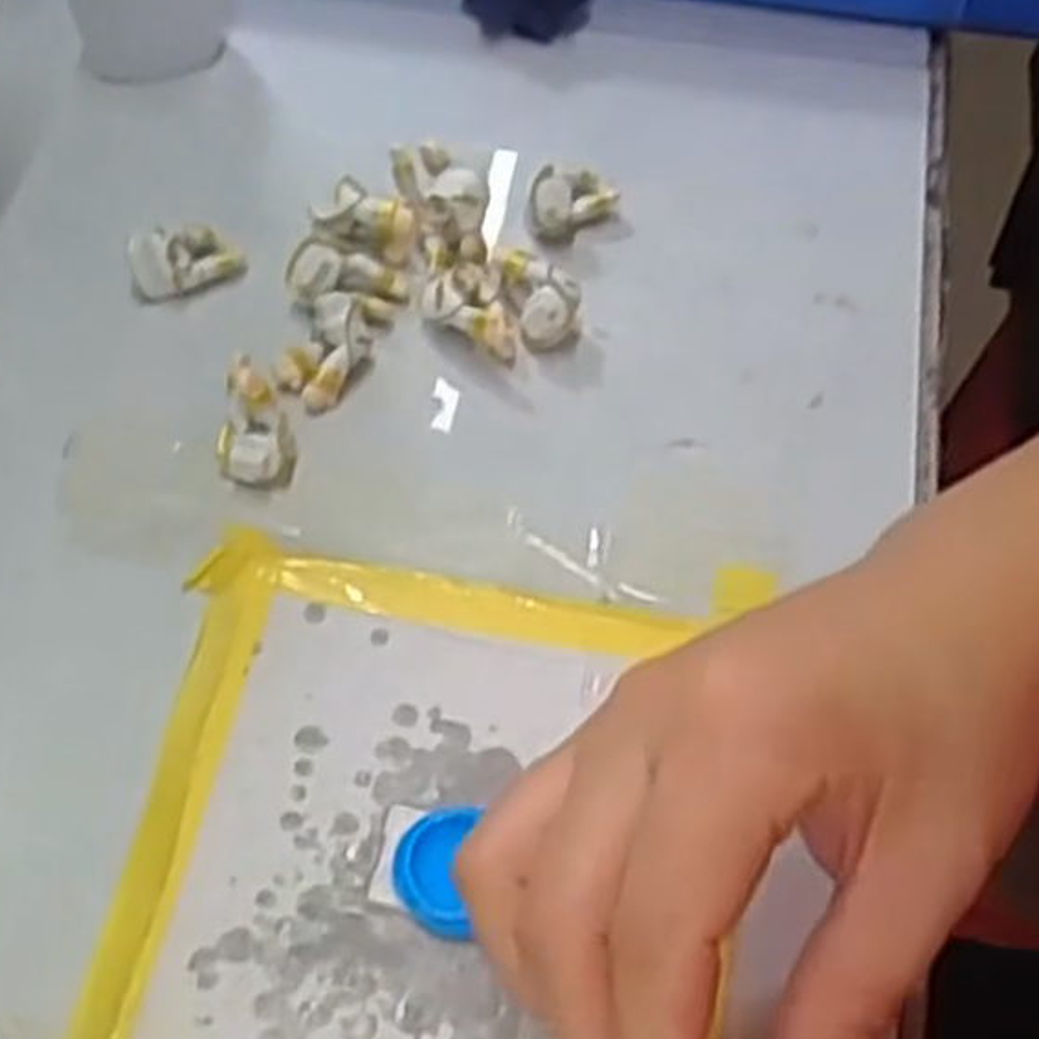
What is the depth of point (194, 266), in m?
0.406
